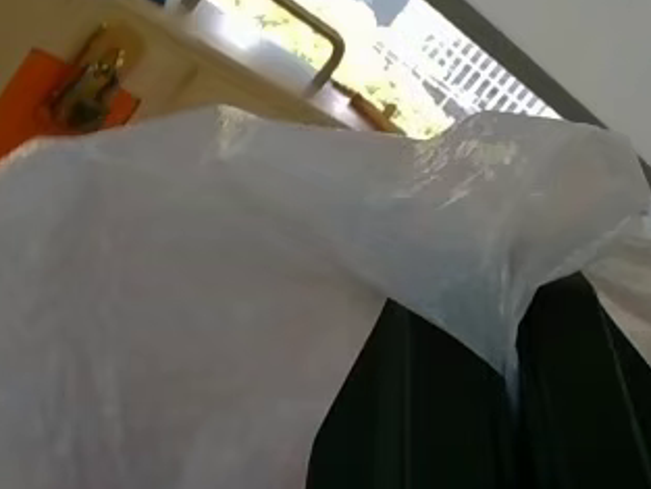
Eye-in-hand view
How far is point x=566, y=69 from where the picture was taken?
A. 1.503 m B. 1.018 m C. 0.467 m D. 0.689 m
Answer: B.
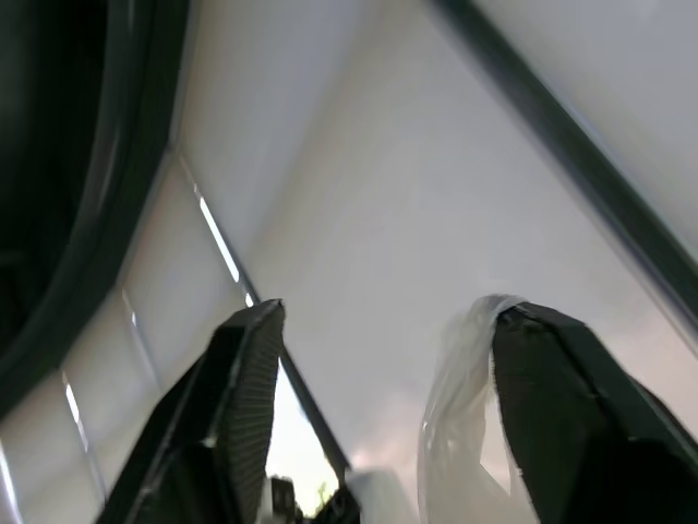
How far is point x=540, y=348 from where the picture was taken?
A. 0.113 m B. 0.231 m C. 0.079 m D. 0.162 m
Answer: C.
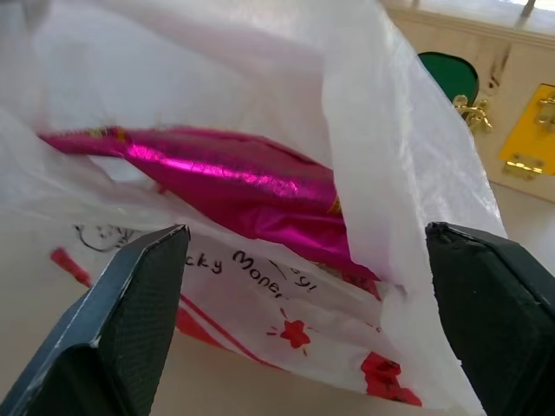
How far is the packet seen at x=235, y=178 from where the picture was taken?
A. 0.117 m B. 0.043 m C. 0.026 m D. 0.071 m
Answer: A.
